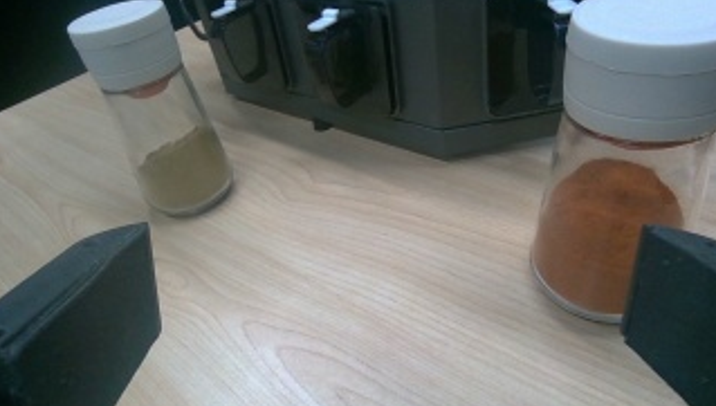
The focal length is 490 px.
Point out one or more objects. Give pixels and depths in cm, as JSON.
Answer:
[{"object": "orange-powder jar", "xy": [645, 149], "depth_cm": 19.0}, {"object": "tan-powder jar", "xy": [155, 106], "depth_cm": 31.8}]

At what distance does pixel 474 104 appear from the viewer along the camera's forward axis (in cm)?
35.0

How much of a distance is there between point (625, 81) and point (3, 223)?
0.489m

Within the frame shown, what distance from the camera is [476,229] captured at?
32.8 centimetres

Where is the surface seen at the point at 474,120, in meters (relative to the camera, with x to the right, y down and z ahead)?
(0.085, -0.060, 0.360)

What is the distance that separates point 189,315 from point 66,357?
0.254 meters

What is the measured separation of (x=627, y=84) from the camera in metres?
0.175

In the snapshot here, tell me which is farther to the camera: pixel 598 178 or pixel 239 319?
pixel 239 319

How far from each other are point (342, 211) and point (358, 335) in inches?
4.59

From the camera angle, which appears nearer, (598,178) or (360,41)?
(598,178)

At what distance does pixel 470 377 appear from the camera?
0.242 m

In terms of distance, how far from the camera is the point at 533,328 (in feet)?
0.851

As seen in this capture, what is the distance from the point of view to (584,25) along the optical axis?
0.592 ft

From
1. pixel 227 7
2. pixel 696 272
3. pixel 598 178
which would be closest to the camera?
pixel 696 272

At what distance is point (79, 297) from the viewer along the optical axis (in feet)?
0.223

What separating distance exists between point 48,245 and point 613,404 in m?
0.403

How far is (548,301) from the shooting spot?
0.892 feet

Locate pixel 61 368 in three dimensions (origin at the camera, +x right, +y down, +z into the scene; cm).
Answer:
(-4.0, 2.2, 6.4)
